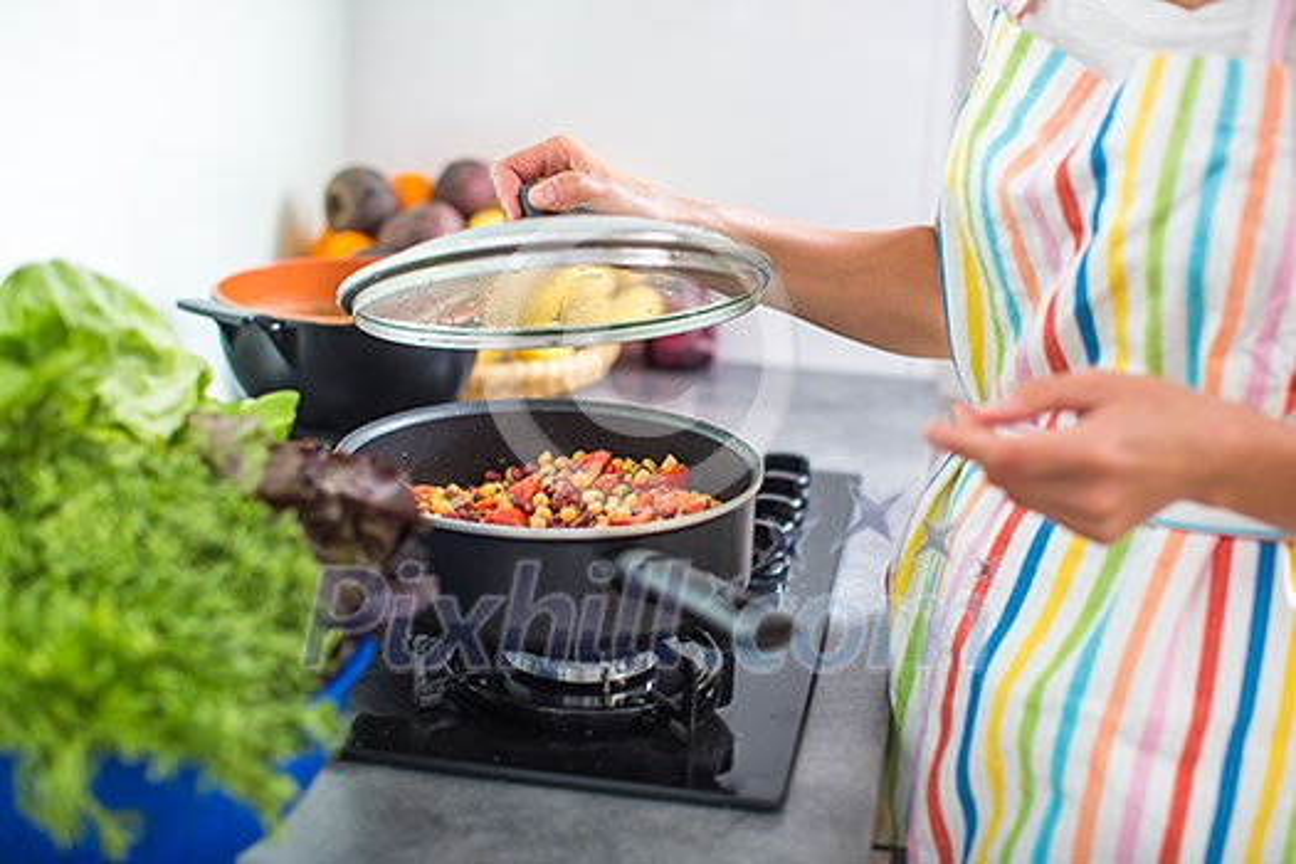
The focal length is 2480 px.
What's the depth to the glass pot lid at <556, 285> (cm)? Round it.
The distance between the lens and the glass pot lid at <556, 285> is 152 centimeters.
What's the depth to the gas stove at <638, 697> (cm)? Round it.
The distance between the lens and the gas stove at <638, 697> is 154 centimeters.
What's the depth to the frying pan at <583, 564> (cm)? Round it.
The distance between the lens and the frying pan at <583, 564> is 143 centimeters.
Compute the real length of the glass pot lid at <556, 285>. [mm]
The actual length of the glass pot lid at <556, 285> is close to 266 millimeters.
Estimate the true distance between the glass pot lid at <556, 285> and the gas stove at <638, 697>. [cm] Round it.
The actual distance between the glass pot lid at <556, 285> and the gas stove at <638, 697> is close to 26 centimeters.
